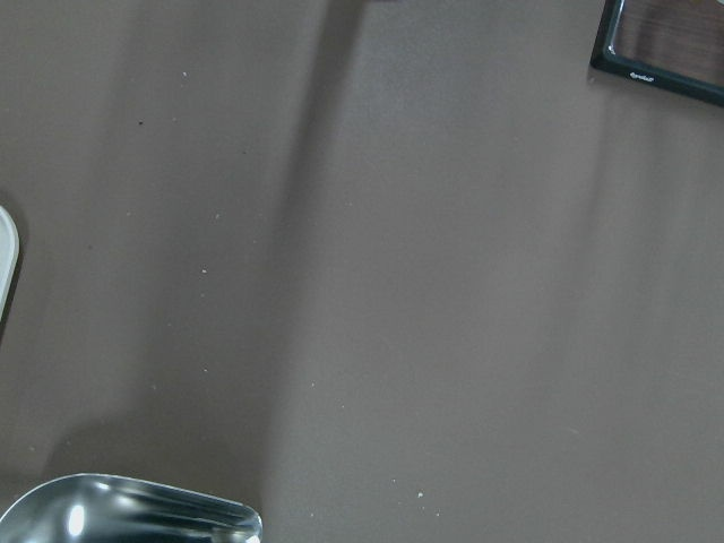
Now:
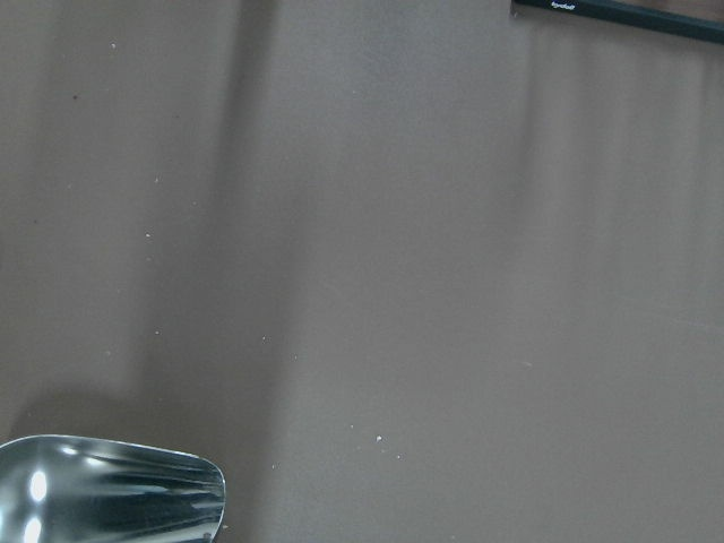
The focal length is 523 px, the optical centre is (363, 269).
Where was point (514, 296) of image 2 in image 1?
[566, 364]
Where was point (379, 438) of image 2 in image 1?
[420, 494]
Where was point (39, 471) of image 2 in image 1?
[77, 507]
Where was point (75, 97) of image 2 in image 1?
[140, 123]
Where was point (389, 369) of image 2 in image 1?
[436, 426]
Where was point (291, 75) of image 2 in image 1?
[362, 120]
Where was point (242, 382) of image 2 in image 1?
[287, 428]
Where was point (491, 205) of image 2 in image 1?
[551, 270]
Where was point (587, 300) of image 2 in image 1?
[638, 373]
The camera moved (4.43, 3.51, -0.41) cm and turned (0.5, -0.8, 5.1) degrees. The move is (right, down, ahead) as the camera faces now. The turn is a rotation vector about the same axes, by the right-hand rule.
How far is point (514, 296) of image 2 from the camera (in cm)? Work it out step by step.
Match in image 1: (566, 364)
Lens distortion: small
Corrected for the turn = (566, 364) rotated by (-0.5, 0.8, -5.1) degrees = (583, 350)
Shift in x = 583 - 514 = 69 px
Pixels from centre = 583 - 363 = 220 px
Depth = (focal length * move right - pixels from centre * move ahead) / shift = (523 * 4.43 - 220 * (-0.41)) / 69 = (2316.89 - (-90.2)) / 69 = 2407.09 / 69 = 34.9 cm
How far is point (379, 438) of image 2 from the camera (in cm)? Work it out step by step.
Match in image 1: (420, 494)
Lens distortion: small
Corrected for the turn = (420, 494) rotated by (-0.5, 0.8, -5.1) degrees = (448, 494)
Shift in x = 448 - 379 = 69 px
Pixels from centre = 448 - 363 = 85 px
Depth = (focal length * move right - pixels from centre * move ahead) / shift = (523 * 4.43 - 85 * (-0.41)) / 69 = (2316.89 - (-34.85)) / 69 = 2351.74 / 69 = 34.1 cm
